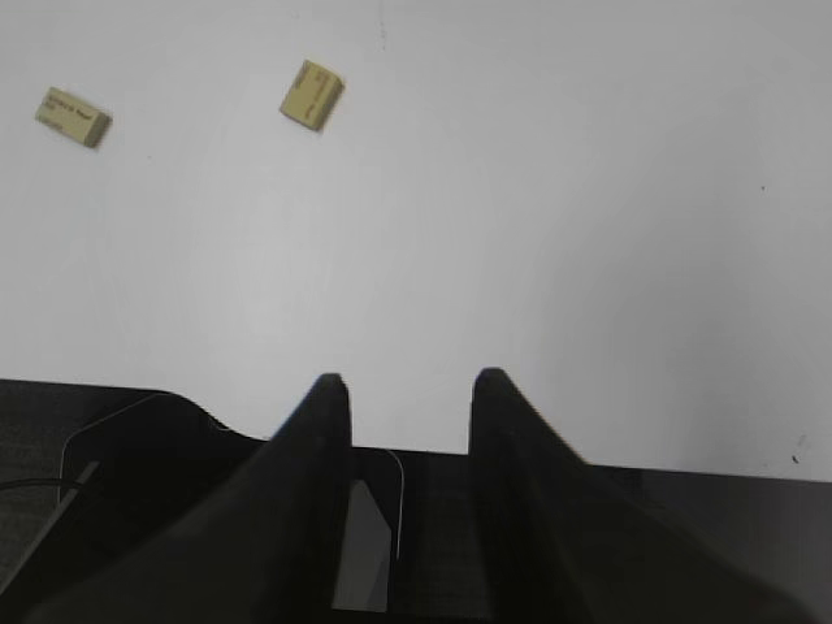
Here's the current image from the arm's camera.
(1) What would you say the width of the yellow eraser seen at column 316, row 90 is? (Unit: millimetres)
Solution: 23 millimetres
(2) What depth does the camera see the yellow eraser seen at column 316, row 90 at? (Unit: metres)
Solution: 0.34 metres
